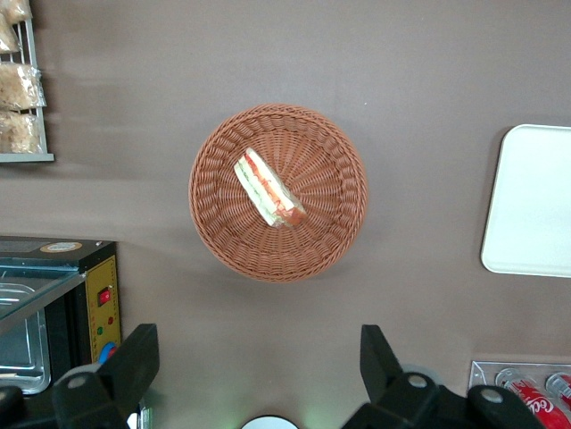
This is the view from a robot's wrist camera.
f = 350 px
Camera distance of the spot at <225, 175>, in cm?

60.5 centimetres

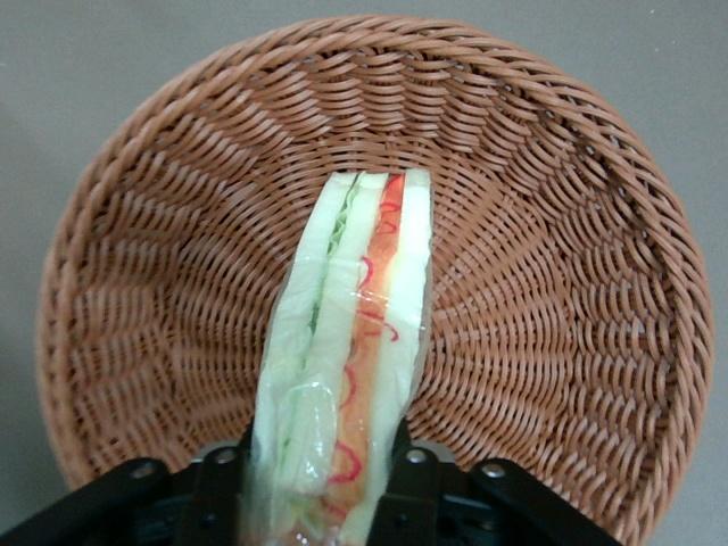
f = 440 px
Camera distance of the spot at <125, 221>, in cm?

20.0 centimetres

